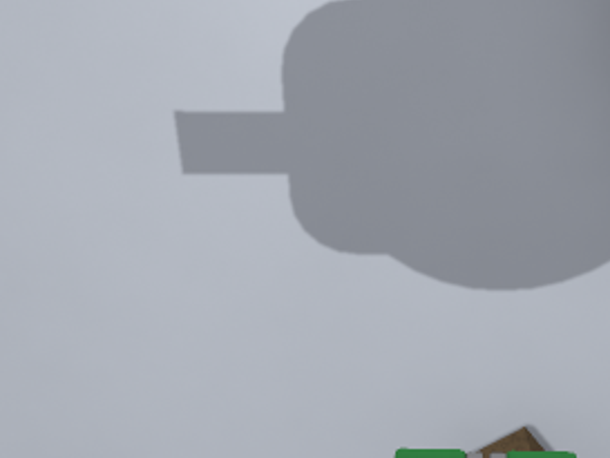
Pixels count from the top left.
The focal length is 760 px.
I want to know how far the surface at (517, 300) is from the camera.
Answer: Approximately 20.2 cm.
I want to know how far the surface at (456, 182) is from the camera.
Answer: Approximately 18.7 cm.
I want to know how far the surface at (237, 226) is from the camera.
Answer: Approximately 19.9 cm.
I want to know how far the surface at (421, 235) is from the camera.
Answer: Approximately 19.5 cm.
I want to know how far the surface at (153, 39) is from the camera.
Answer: Approximately 17.8 cm.
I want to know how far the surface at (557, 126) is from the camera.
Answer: Approximately 17.7 cm.
